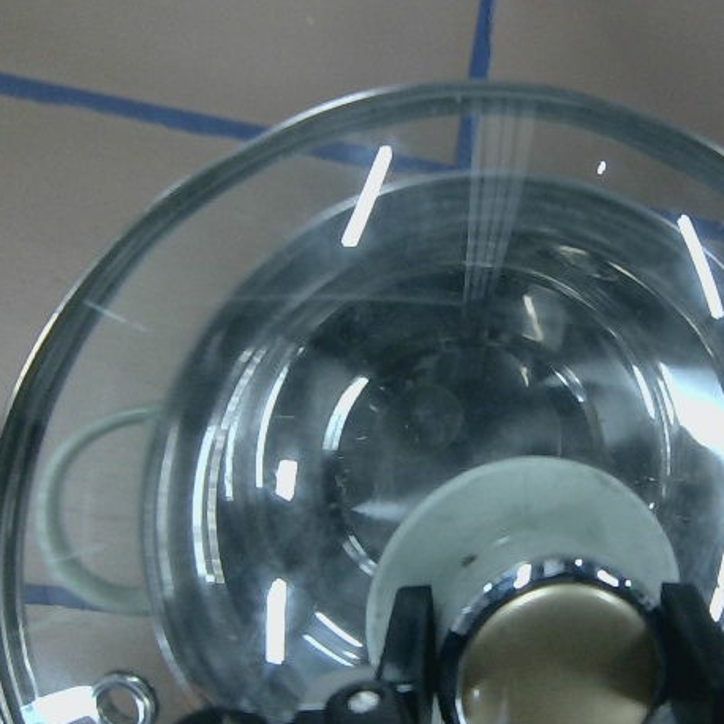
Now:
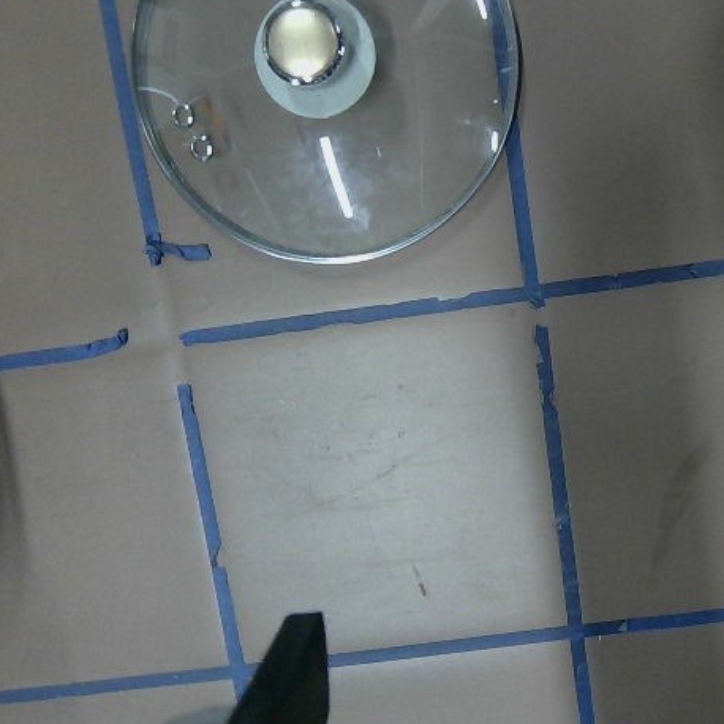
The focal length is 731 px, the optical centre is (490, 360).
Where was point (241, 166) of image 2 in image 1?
out of view
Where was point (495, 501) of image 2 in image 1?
out of view
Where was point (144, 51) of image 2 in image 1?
out of view
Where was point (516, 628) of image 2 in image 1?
out of view
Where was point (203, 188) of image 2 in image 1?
out of view
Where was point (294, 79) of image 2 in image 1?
out of view
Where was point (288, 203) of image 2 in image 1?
out of view
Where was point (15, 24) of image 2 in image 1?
out of view
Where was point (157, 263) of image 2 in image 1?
out of view
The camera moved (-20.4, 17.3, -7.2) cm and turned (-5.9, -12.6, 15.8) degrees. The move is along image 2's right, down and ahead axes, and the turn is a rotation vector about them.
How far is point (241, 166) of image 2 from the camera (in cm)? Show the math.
In image 1: out of view, so can't triangulate
Estimated depth ≈ 46.6 cm
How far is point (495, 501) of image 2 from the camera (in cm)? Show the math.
In image 1: out of view, so can't triangulate
Estimated depth ≈ 49.6 cm
